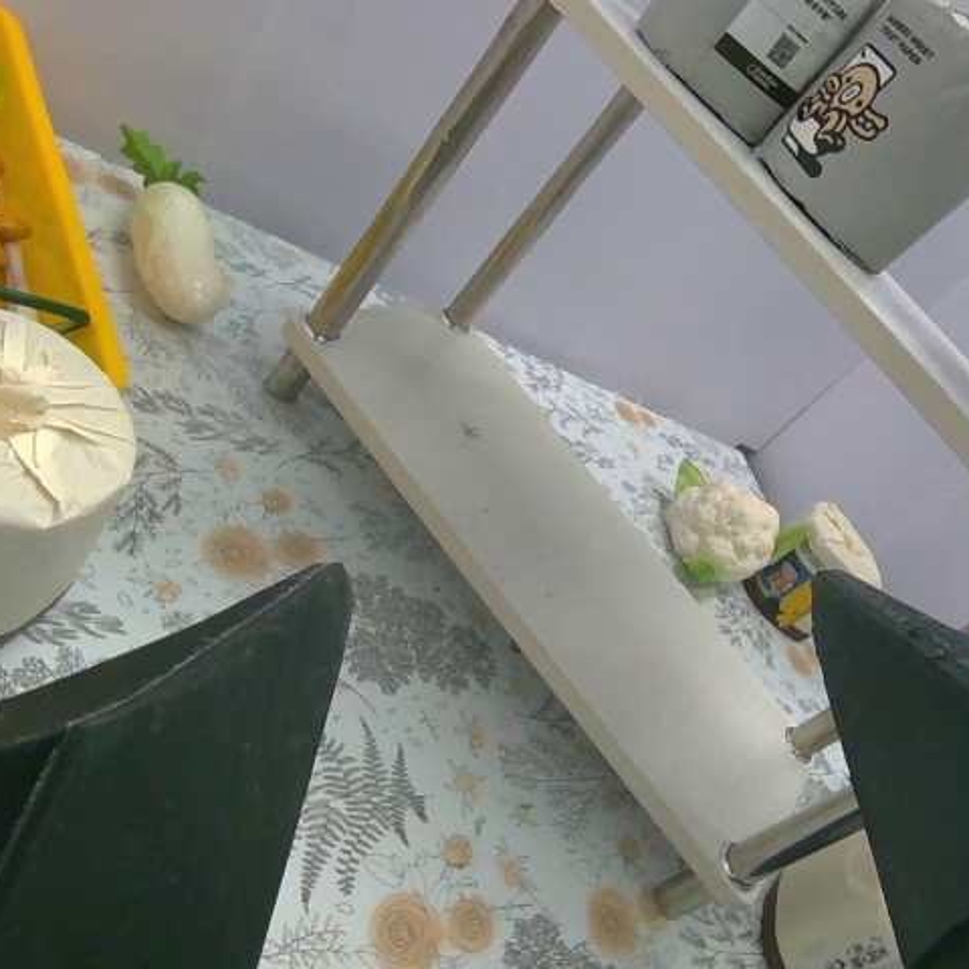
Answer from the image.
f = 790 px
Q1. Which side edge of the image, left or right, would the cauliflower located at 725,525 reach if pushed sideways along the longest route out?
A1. Left

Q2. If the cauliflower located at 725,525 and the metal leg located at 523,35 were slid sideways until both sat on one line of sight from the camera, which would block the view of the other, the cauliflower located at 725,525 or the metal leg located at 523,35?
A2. The metal leg

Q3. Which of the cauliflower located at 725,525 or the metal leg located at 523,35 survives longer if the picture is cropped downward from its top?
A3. The cauliflower

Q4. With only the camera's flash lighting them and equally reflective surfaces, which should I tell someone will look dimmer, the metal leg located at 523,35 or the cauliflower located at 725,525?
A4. The cauliflower

